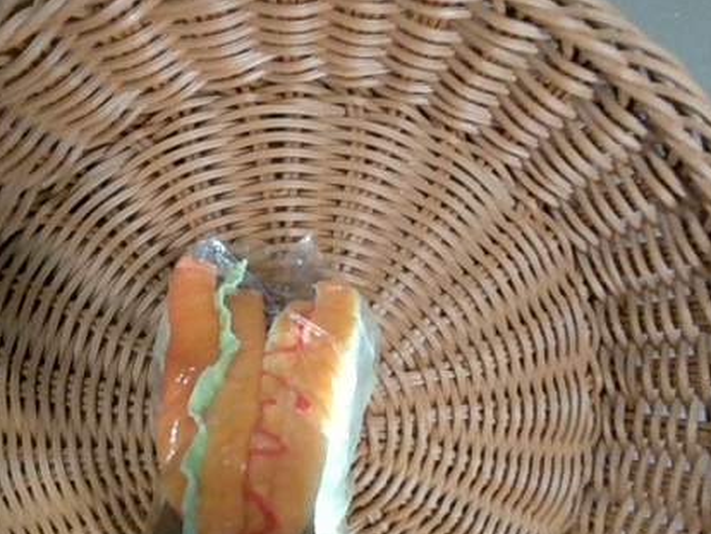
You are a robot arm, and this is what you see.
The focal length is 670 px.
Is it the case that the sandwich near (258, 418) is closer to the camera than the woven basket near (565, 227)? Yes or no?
Yes
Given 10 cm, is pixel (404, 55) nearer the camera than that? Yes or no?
No
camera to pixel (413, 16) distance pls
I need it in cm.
I'd estimate 19.2 cm.
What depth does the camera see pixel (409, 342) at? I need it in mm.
Looks like 221 mm.
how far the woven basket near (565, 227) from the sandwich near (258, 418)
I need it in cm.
Around 14.1 cm.
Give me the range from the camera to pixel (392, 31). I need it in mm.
Its depth is about 197 mm.
